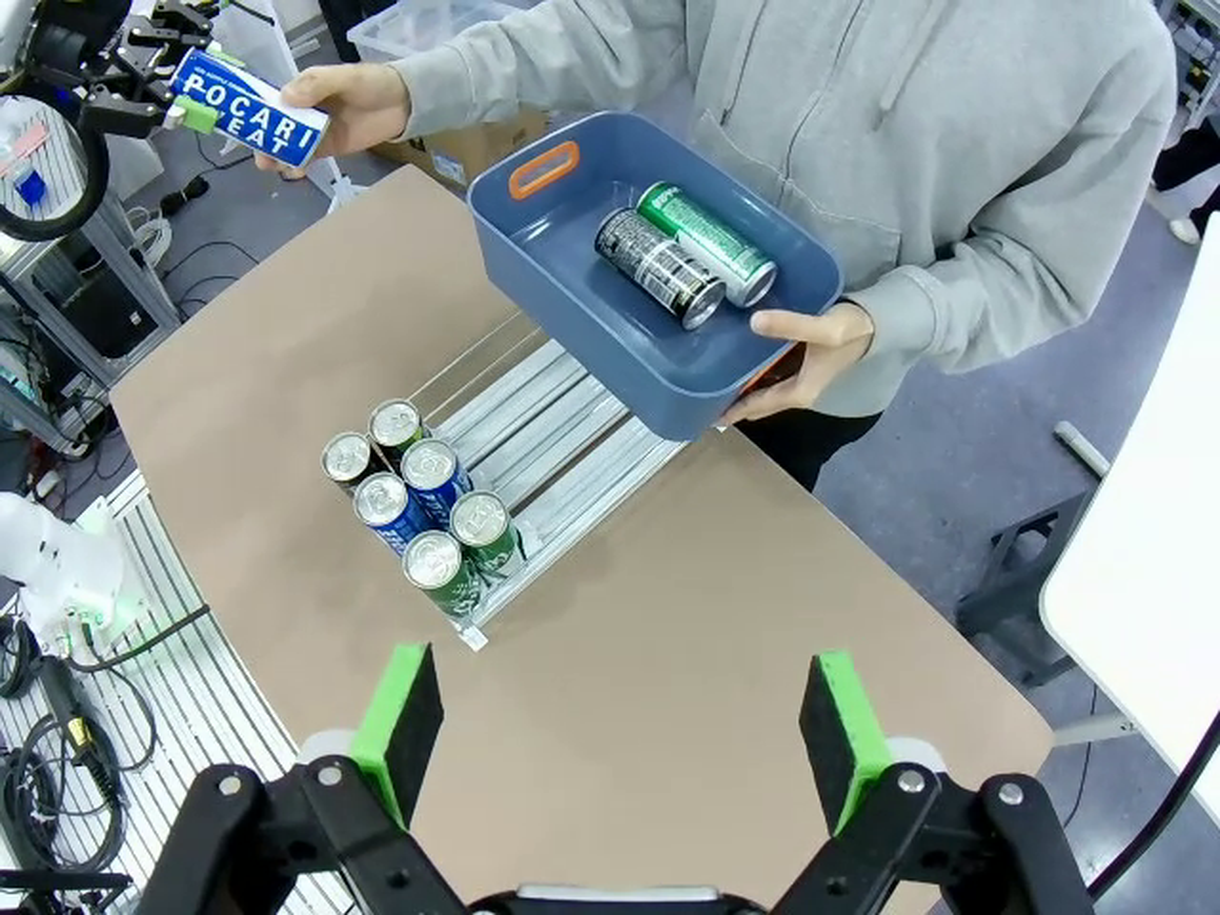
[request] Is the dark can at column 668, row 271 too wide for gripper fingers that max out at 10 centimeters? True or false?
[reply] False
[request] In the image, should the blue can at column 387, row 509 move up or down to reach the dark can at column 668, row 271?
[reply] Up
[request] Versus the blue can at column 387, row 509, is the green can at column 727, row 252 further right or further left in the image?
[reply] Right
[request] hey, in this photo is the dark can at column 668, row 271 on the left or right side of the blue can at column 387, row 509?
[reply] Right
[request] In the picture, would the blue tub at column 540, row 204 be moved right or left to get to the green can at column 727, row 252?
[reply] Right
